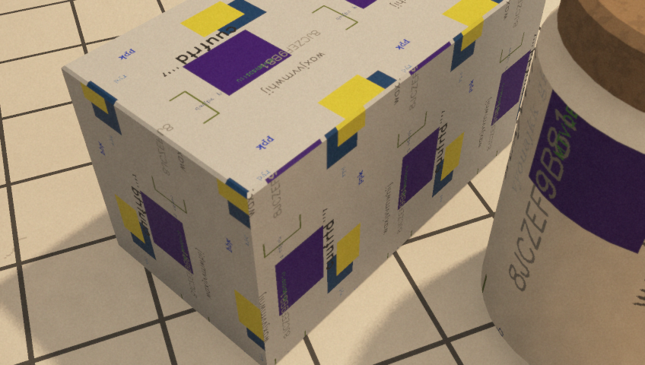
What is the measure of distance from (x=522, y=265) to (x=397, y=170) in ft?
0.143

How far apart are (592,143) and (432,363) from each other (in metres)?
0.089

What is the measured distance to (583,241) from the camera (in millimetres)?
162

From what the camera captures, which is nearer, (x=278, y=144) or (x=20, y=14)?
(x=278, y=144)

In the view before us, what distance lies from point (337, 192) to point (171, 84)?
0.161ft

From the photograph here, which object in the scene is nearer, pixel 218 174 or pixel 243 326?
pixel 218 174

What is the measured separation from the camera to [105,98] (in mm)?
179

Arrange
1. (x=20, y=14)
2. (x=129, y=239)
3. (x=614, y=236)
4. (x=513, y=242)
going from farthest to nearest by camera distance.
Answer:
(x=20, y=14) → (x=129, y=239) → (x=513, y=242) → (x=614, y=236)

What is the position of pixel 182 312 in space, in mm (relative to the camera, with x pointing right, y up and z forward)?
(-42, -39, 222)

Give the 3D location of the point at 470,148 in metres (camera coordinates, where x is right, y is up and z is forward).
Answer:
(0.049, 0.011, 0.242)

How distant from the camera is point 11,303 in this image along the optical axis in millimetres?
224

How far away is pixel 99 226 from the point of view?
245mm

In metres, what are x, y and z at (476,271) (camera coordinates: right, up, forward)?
(0.049, -0.028, 0.231)

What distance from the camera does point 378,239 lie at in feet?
0.724

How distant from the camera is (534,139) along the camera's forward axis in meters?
0.165

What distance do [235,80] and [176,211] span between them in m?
0.037

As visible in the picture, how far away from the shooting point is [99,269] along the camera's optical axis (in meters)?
0.233

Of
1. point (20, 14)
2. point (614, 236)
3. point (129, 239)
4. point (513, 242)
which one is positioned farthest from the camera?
point (20, 14)

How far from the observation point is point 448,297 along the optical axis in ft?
0.736

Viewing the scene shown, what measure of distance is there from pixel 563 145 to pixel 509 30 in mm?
75

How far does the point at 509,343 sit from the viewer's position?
0.205m

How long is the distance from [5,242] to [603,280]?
184mm
